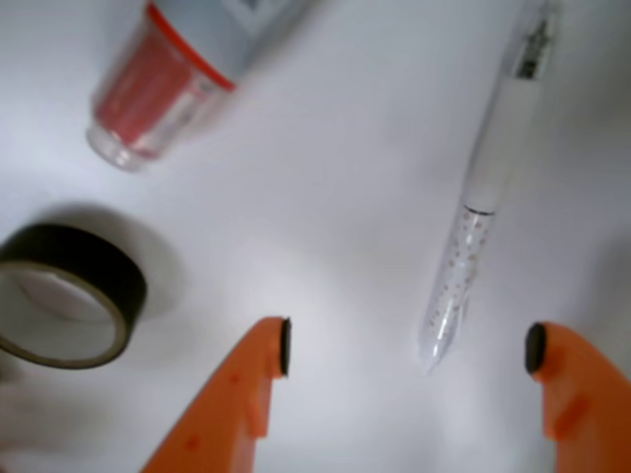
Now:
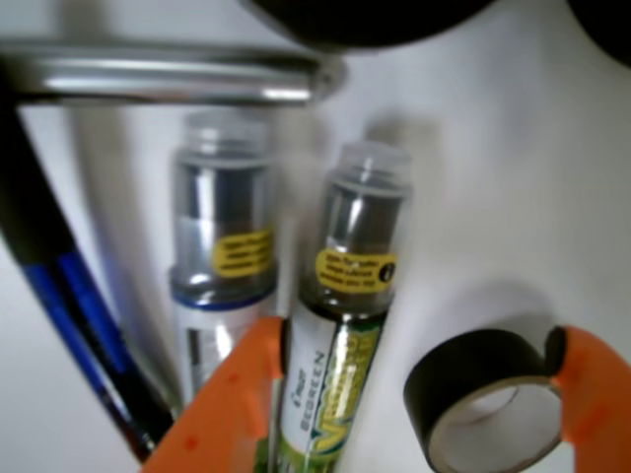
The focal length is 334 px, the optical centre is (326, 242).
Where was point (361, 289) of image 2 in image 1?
out of view
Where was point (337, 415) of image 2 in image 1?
out of view
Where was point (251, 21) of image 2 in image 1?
out of view
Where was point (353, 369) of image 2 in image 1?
out of view
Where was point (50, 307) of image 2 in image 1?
out of view
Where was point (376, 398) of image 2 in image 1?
out of view
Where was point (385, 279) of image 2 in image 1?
out of view
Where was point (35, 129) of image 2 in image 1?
out of view
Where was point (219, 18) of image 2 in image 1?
out of view
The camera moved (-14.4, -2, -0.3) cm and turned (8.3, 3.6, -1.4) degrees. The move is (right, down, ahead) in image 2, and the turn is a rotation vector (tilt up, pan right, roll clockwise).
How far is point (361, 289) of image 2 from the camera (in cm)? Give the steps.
Match in image 1: out of view, so can't triangulate
Estimated depth ≈ 6.6 cm
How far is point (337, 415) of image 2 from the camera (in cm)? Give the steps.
Match in image 1: out of view, so can't triangulate
Estimated depth ≈ 8.0 cm
